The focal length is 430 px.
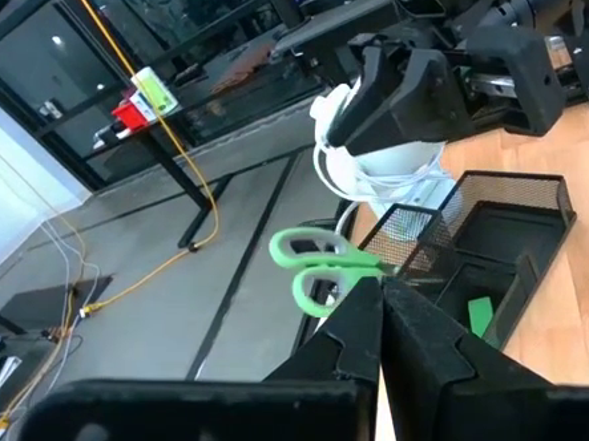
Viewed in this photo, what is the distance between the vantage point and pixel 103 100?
399.4cm

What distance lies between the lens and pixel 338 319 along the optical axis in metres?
0.078

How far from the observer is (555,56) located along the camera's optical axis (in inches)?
22.38

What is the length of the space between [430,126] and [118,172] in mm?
4702

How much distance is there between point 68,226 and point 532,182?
4.874 meters

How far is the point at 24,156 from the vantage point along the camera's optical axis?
4.293m

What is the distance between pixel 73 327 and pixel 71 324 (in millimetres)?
65

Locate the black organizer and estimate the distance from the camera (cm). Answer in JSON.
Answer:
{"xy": [516, 230], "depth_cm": 39.8}

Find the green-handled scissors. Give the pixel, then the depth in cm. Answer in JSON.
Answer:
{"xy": [315, 264], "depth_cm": 32.2}

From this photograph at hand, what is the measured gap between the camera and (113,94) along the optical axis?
3.947 m

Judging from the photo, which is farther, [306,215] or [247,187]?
[247,187]

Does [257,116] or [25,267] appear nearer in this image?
[257,116]

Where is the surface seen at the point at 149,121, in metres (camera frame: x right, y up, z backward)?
(-0.719, 0.498, -2.246)

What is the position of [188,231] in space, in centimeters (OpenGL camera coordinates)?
(-69.8, -7.6, -296.3)

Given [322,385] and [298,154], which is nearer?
[322,385]

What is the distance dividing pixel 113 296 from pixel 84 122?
2.054 m

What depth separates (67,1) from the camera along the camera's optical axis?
139.94 inches

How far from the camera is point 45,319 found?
314.5cm

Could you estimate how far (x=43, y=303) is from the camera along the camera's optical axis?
133.96 inches
